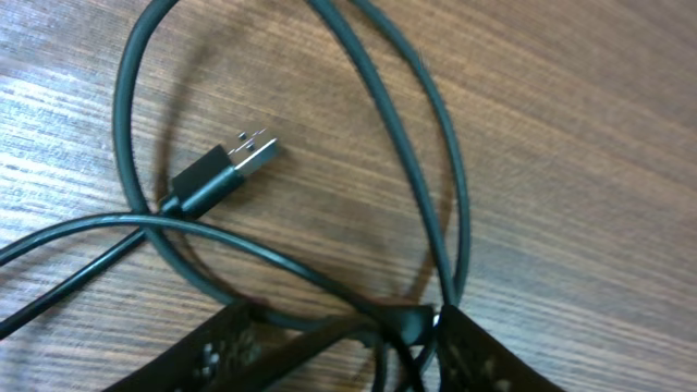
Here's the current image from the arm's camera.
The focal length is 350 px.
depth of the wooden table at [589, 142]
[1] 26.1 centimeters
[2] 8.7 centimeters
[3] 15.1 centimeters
[3]
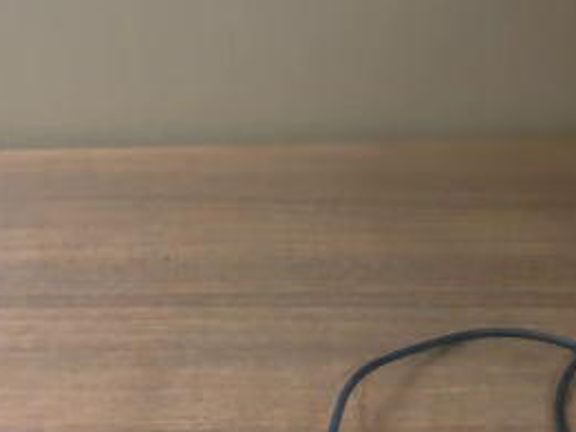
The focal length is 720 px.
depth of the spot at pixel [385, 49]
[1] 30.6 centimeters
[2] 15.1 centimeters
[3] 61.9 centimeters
[3]
